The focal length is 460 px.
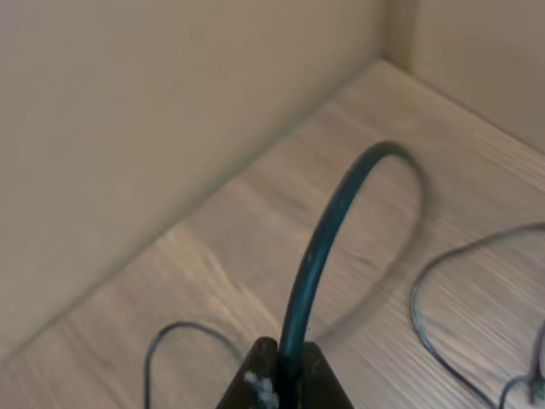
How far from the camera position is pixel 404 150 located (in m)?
0.595

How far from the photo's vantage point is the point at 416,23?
0.589 m

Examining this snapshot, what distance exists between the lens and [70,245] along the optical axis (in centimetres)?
50.5

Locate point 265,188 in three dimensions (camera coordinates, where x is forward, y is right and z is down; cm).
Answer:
(60.2, -0.8, -2.1)

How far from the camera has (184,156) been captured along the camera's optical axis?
1.785ft

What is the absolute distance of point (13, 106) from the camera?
1.222ft

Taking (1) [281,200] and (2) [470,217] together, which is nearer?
(2) [470,217]

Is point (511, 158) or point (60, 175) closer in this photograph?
point (60, 175)

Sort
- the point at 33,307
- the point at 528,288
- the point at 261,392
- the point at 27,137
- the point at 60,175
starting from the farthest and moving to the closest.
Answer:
the point at 33,307
the point at 528,288
the point at 60,175
the point at 27,137
the point at 261,392

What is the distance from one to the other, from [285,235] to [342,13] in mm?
290

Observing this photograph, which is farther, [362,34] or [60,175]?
[362,34]

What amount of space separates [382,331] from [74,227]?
0.341 m

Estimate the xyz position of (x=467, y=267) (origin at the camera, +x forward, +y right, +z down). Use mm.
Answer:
(505, 217, 70)

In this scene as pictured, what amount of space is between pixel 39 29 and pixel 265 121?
308 millimetres

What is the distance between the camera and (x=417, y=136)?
0.606m

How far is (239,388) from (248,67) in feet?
1.609

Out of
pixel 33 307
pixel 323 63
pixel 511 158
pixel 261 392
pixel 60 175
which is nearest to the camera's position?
pixel 261 392

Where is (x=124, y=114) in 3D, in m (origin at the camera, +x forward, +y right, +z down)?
(0.451, -0.142, -0.087)

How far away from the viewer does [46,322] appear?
0.550 m

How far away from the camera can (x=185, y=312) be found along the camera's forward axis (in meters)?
0.532

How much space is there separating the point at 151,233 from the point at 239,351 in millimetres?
189

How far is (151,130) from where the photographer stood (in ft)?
1.596
